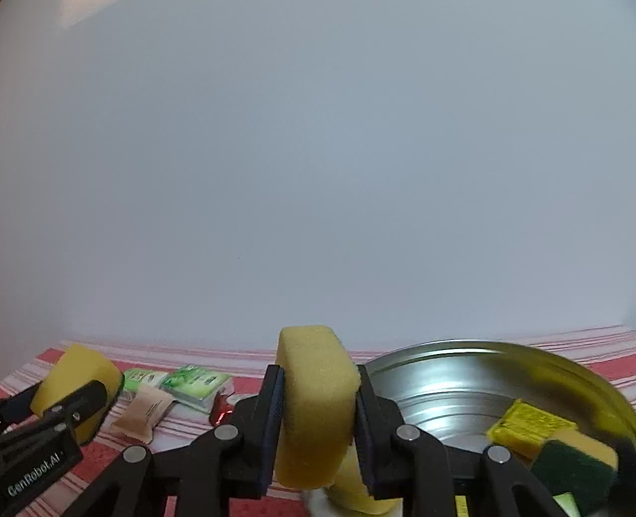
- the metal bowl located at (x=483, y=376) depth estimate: 0.269 m
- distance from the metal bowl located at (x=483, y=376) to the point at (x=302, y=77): 0.406 m
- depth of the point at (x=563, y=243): 0.363 m
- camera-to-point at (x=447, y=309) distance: 0.406 m
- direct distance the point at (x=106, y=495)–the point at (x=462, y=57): 0.491 m
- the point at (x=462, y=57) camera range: 0.314 m
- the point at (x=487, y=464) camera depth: 0.059 m
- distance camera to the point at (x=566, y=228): 0.357 m
